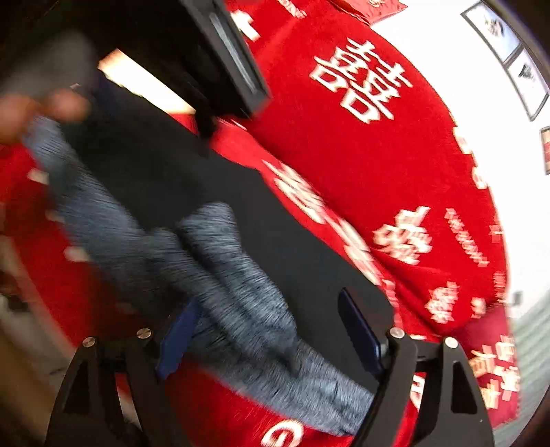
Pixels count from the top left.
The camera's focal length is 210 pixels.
camera range to the red bed cover at 361,172 - 46.7 cm
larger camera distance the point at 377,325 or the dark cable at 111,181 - no dark cable in view
depth order the point at 122,98 vs the point at 210,73 - farther - the point at 122,98
